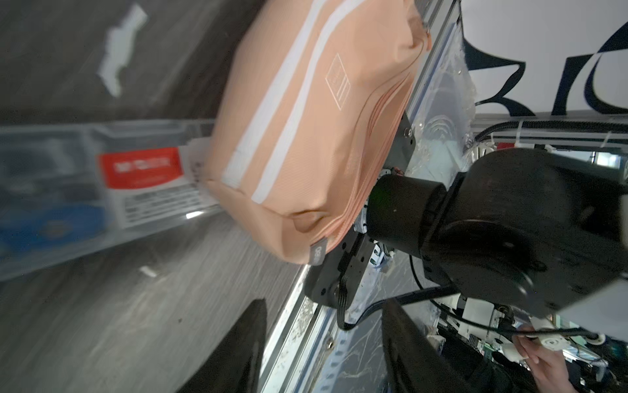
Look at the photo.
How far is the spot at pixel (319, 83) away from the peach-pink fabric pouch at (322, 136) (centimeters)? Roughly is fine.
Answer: Just about 3 centimeters.
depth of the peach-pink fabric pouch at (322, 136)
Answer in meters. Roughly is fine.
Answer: 0.13 meters or so.
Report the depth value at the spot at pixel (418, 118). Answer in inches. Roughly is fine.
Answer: Depth: 11 inches.
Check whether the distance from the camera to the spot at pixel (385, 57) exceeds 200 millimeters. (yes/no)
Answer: no
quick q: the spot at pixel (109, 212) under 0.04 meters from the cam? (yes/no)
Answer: no
